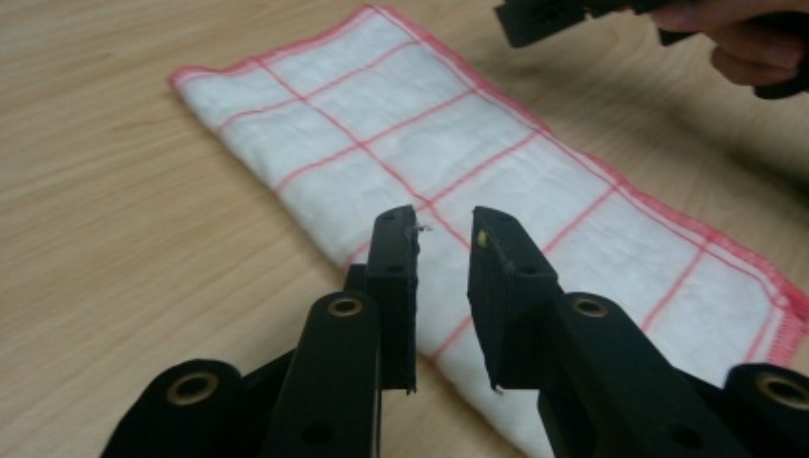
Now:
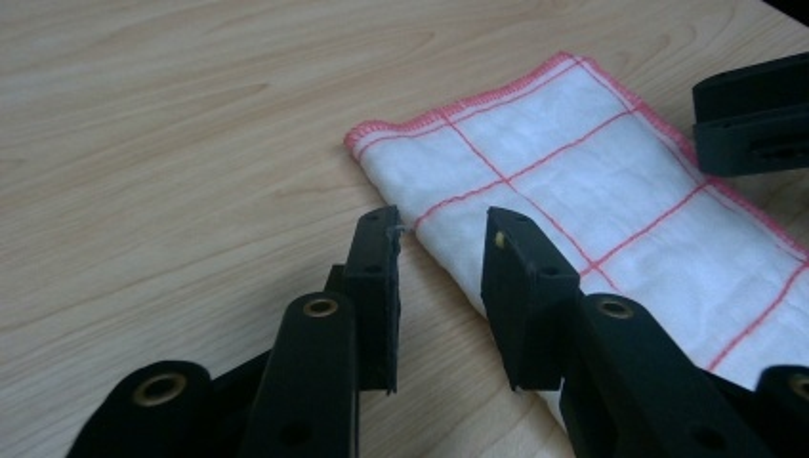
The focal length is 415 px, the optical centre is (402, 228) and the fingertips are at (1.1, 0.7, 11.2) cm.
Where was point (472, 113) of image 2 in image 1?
[283, 56]
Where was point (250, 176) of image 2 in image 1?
[91, 118]
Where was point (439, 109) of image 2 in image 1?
[256, 56]
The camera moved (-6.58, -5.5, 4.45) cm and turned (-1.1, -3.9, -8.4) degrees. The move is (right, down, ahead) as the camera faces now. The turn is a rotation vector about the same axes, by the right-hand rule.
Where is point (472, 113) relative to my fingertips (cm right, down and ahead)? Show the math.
Same point in image 1: (283, 56)
Lens distortion: small
Corrected for the turn = (283, 56) rotated by (1.1, 3.9, 8.4) degrees = (339, 36)
Parallax in x = 339 − 472 = -133 px
Pixels from centre = 339 − 402 = -63 px
Depth = (focal length × move right − pixels from centre × move ahead) ÷ parallax = (415 × (-6.58) − (-63) × 4.45) ÷ (-133) = (-2730.7 − (-280.35)) ÷ (-133) = -2450.35 ÷ (-133) = 18.4 cm
Right of the camera = (x − centre x) × depth ÷ focal length = (472 − 402) × 18.4 ÷ 415 = 3.1 cm
Down from the camera = (y − centre y) × depth ÷ focal length = (113 − 228) × 18.4 ÷ 415 = -5.1 cm
Offset = (right, down, depth) − fingertips = (3.1, -5.1, 18.4) − (1.1, 0.7, 11.2) = (2.0, -5.8, 7.2) cm
Would closing now pinch that exact spot? no
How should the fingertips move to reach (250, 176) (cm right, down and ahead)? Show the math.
Same point in image 1: (91, 118)
Lens distortion: small
Corrected for the turn = (91, 118) rotated by (1.1, 3.9, 8.4) degrees = (150, 74)
Parallax in y = 74 − 176 = -102 px
Pixels from centre = 74 − 228 = -154 px
Depth = (focal length × move down − pixels from centre × move ahead) ÷ parallax = (415 × (-5.5) − (-154) × 4.45) ÷ (-102) = (-2282.5 − (-685.3)) ÷ (-102) = -1597.2 ÷ (-102) = 15.7 cm
Right of the camera = (x − centre x) × depth ÷ focal length = (250 − 402) × 15.7 ÷ 415 = -5.8 cm
Down from the camera = (y − centre y) × depth ÷ focal length = (176 − 228) × 15.7 ÷ 415 = -2.0 cm
Offset = (right, down, depth) − fingertips = (-5.8, -2.0, 15.7) − (1.1, 0.7, 11.2) = (-6.9, -2.7, 4.5) cm
Would closing now pinch that exact spot? no
